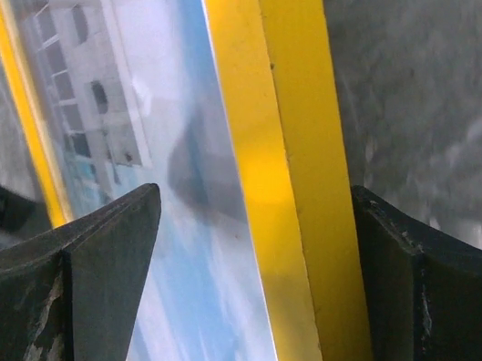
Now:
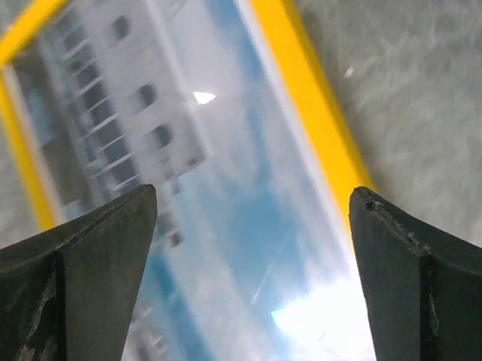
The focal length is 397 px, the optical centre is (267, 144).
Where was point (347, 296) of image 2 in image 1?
hidden
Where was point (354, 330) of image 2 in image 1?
hidden
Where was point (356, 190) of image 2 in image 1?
on the gripper
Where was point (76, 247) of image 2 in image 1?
on the gripper
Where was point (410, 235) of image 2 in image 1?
on the gripper
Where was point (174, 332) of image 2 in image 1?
hidden
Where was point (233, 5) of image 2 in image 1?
out of view
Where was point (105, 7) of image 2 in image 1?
out of view
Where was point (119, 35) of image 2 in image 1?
out of view
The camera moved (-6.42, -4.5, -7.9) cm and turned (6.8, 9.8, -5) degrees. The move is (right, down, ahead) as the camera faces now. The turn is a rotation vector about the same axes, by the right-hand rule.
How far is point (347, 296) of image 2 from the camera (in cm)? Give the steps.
In image 1: hidden, so can't triangulate
Depth ≈ 25.5 cm
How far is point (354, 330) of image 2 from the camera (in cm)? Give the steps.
In image 1: hidden, so can't triangulate
Depth ≈ 25.6 cm
